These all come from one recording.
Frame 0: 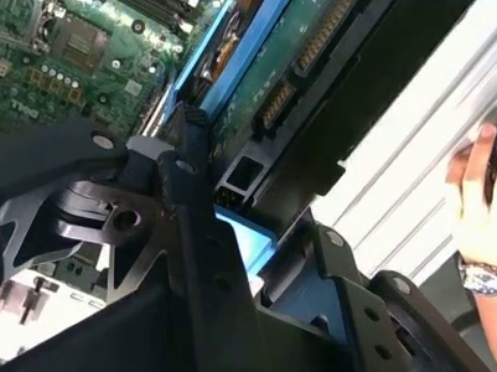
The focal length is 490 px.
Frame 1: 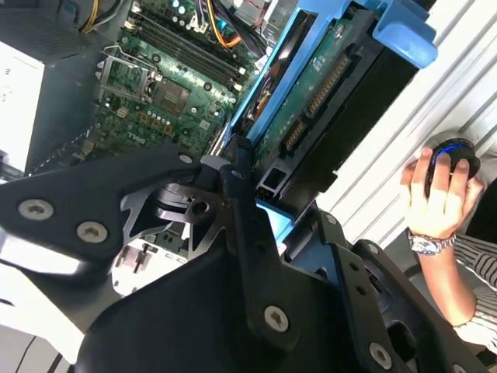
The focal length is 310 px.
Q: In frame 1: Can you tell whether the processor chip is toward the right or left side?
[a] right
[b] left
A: [b] left
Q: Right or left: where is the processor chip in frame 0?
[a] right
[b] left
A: [b] left
